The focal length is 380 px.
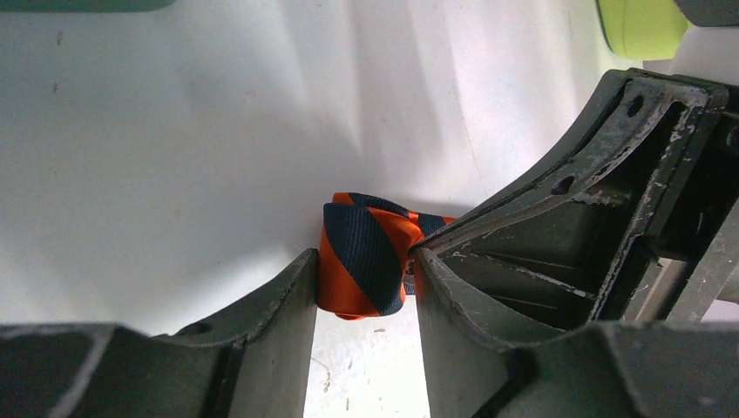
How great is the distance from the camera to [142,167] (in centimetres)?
12.2

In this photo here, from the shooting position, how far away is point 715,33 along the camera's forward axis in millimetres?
128

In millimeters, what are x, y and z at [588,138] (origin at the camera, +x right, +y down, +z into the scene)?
(83, -27, 142)

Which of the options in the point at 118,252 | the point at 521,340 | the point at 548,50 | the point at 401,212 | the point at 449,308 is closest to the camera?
the point at 521,340

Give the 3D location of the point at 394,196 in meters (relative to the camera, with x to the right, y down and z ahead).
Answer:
(0.012, -0.007, 0.198)

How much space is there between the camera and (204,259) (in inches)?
5.31

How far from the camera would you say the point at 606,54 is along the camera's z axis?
421 millimetres

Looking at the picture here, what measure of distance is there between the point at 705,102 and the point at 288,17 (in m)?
0.15

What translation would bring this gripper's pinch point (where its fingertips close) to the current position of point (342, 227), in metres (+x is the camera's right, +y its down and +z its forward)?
(-0.008, -0.011, -0.019)

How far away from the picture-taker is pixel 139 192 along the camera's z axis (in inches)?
4.77

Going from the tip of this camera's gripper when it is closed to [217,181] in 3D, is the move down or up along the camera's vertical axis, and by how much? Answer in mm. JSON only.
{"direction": "up", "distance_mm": 28}

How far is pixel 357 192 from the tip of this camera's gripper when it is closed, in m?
0.04

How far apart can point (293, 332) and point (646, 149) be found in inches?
4.75

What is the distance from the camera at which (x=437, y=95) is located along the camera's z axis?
0.22 m

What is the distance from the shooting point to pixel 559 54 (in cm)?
33.6

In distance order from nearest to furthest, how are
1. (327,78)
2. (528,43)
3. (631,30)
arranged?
(327,78) < (528,43) < (631,30)

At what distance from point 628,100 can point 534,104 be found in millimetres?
190

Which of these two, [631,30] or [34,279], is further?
[631,30]

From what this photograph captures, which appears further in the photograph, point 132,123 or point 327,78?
point 327,78

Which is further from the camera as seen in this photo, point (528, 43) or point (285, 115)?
point (528, 43)

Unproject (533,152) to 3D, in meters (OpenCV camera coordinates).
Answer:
(0.132, -0.047, 0.305)

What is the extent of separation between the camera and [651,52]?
38.8 centimetres

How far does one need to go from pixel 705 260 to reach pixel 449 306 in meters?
0.09

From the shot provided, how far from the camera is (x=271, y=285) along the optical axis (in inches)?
3.99

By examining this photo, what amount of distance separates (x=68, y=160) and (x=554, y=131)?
13.40 inches

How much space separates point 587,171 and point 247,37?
13.4 cm

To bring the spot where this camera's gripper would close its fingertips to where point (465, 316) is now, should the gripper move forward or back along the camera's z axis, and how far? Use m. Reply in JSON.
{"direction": "back", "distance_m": 0.070}
